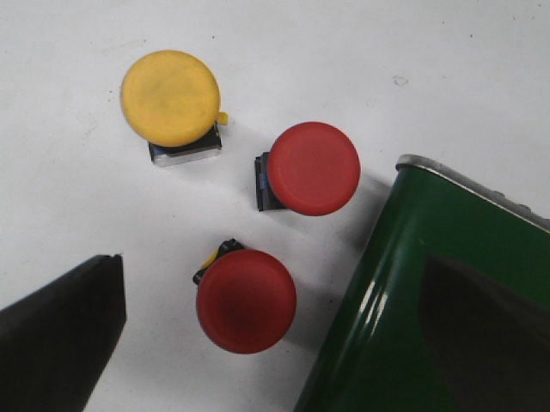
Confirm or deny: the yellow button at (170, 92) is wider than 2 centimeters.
yes

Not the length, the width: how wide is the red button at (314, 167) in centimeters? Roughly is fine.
4 centimeters

